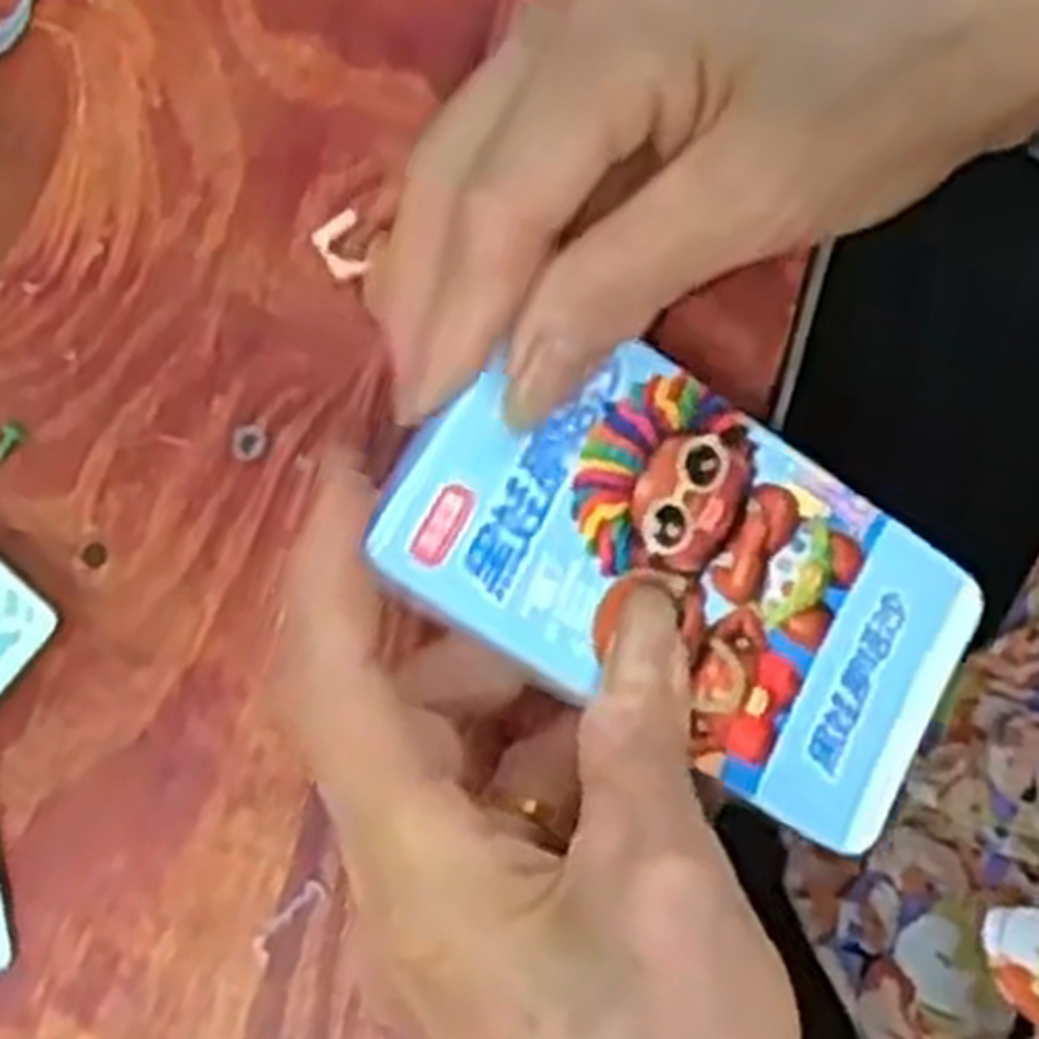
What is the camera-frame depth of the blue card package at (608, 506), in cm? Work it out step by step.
Edges: (419, 427), (923, 742)
Actual size parallel to the image plane: about 11.7 cm
Apparent size = sqrt((923 - 419)^2 + (742 - 427)^2) = 594 px
Focal length: about 1580 px
Distance from the camera = focal length * actual size / apparent size = 1580 * 11.7 / 594 = 31.1 cm
